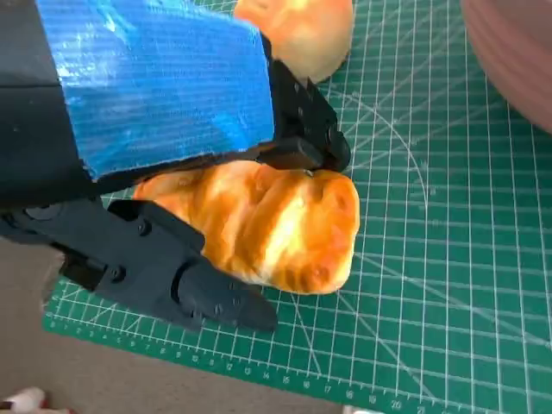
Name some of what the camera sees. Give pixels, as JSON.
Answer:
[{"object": "elongated bread", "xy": [267, 229]}]

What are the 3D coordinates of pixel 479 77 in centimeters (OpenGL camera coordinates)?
(11.1, 7.2, -18.1)

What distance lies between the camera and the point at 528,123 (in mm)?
165

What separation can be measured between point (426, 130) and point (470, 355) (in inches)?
4.33

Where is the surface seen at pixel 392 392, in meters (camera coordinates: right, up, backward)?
(0.049, -0.076, -0.140)

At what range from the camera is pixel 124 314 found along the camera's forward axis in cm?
18.6

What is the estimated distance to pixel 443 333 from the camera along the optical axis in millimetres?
143

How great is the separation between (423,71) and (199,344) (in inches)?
7.58

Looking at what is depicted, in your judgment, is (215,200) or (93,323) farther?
(93,323)

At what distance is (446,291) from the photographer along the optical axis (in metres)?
0.149

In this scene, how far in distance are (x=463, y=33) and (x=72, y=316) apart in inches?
11.01

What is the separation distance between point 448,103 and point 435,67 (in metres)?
0.025

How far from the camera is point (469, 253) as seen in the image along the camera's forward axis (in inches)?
5.98

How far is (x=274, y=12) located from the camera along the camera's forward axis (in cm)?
17.7

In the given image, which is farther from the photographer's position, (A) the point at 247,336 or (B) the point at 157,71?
(A) the point at 247,336

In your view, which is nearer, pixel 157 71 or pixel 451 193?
pixel 157 71

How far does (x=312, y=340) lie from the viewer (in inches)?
6.14

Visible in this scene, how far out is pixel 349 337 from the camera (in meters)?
0.152
